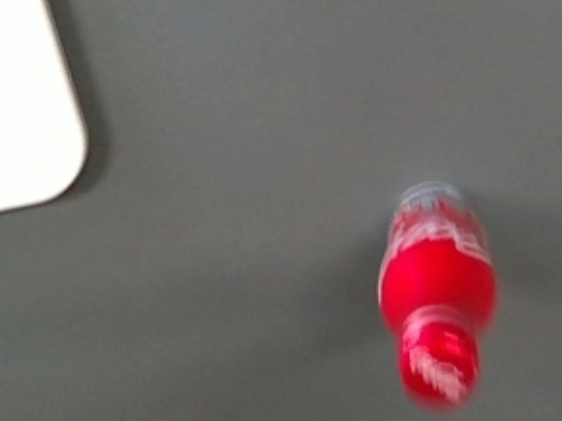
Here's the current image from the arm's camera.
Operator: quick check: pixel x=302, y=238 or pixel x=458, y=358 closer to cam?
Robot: Pixel x=458, y=358
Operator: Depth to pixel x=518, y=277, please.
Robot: Around 0.405 metres
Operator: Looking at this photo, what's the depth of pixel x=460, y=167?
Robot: Around 0.397 metres
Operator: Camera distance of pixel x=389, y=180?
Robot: Around 0.406 metres
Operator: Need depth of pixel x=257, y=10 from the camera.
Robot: Around 0.398 metres
